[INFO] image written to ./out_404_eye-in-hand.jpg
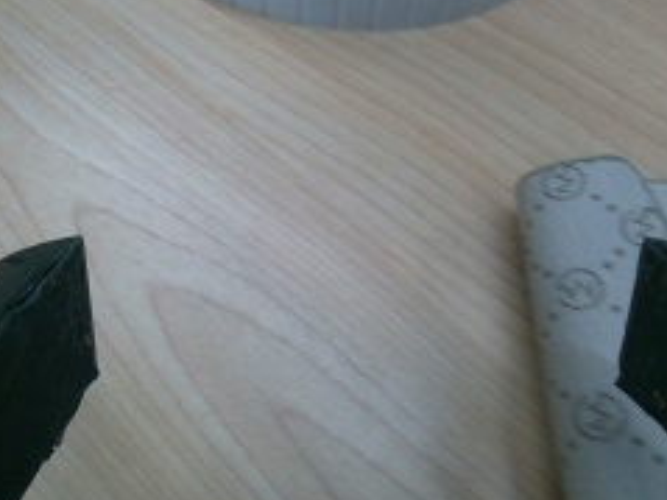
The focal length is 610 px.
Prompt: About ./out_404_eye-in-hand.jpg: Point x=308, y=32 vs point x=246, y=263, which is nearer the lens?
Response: point x=246, y=263

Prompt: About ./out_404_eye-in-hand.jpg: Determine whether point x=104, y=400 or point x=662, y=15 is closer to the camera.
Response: point x=104, y=400

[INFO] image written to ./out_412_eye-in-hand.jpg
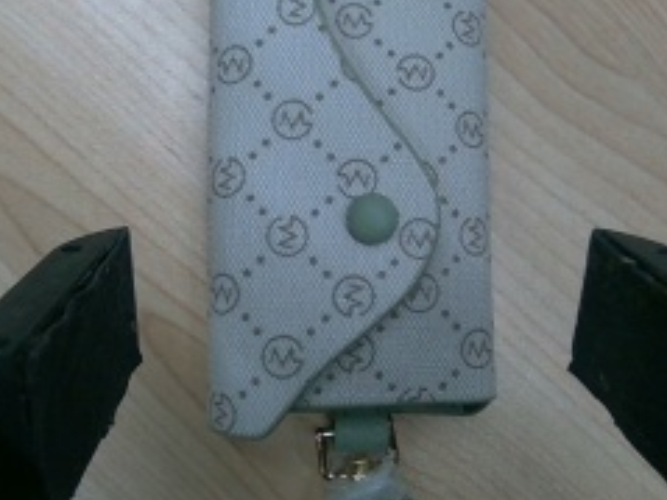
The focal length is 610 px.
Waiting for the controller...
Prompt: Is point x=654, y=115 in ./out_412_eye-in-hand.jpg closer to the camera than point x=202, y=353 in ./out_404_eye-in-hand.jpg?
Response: no

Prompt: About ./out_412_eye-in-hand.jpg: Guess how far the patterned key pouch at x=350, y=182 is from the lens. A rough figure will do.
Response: roughly 13 centimetres

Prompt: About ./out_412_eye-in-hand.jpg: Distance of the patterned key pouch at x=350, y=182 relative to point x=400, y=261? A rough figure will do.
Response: roughly 2 centimetres

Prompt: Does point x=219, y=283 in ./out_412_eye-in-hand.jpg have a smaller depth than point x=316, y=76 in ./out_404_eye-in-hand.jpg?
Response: yes

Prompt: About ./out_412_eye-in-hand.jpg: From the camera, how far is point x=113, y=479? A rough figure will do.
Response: roughly 14 centimetres

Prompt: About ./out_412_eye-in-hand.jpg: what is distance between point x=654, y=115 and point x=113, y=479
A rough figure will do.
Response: roughly 16 centimetres

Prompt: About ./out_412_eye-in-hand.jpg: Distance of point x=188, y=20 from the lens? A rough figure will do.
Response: roughly 15 centimetres

